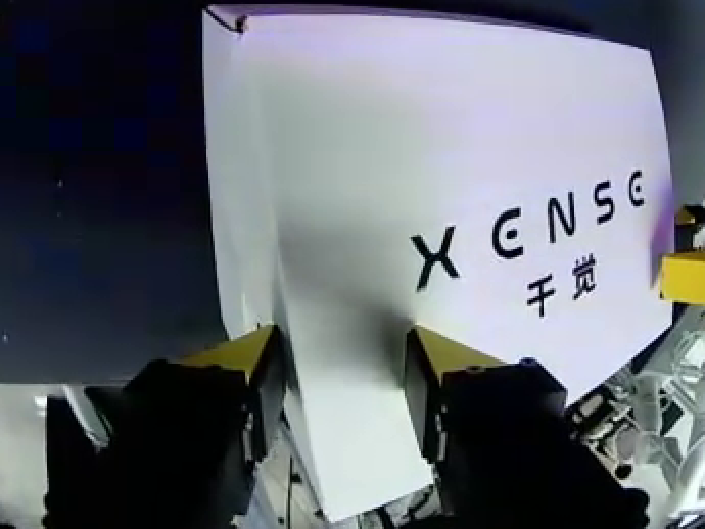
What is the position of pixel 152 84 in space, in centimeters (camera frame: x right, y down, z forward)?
(-6.6, -5.6, 12.1)

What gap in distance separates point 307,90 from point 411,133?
0.028m

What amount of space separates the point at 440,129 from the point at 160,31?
92mm

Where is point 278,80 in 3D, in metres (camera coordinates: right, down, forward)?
(-0.016, -0.039, 0.085)

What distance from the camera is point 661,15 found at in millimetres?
201

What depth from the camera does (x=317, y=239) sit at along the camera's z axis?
3.77 inches

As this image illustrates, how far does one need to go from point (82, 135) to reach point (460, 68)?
0.404ft

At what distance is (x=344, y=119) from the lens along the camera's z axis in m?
0.092

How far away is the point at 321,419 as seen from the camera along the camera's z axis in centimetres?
10.7

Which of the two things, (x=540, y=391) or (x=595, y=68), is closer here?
(x=540, y=391)

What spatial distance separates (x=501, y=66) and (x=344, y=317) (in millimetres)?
82

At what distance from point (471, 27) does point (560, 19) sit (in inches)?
4.38

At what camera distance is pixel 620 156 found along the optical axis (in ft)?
0.454

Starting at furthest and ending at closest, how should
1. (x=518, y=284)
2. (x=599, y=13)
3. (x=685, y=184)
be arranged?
(x=685, y=184) → (x=599, y=13) → (x=518, y=284)

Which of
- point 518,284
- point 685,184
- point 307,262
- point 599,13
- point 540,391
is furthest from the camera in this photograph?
point 685,184

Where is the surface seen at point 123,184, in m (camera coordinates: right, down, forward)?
(-0.083, -0.026, 0.139)

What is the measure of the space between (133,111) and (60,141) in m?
0.029

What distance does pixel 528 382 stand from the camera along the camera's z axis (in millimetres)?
78

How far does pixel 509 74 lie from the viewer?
0.365 feet

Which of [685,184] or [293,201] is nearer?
[293,201]

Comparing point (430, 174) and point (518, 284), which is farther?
point (518, 284)

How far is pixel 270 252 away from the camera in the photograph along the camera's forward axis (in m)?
0.098

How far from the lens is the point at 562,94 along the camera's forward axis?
4.80 inches
